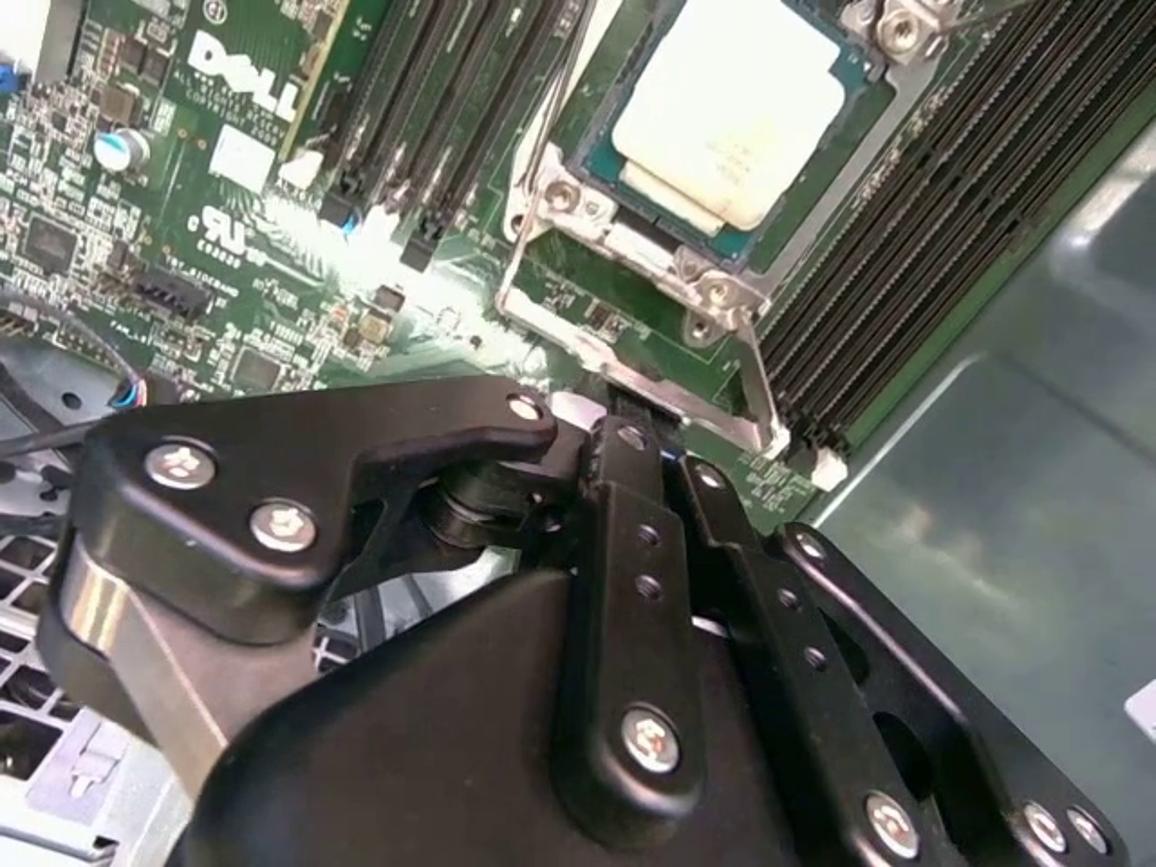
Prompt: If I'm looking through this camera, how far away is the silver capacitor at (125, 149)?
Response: 0.166 m

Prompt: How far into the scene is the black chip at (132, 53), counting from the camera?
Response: 0.163 m

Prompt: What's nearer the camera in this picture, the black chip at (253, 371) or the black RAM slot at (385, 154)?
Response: The black RAM slot

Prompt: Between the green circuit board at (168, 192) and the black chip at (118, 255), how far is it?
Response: 0.022 m

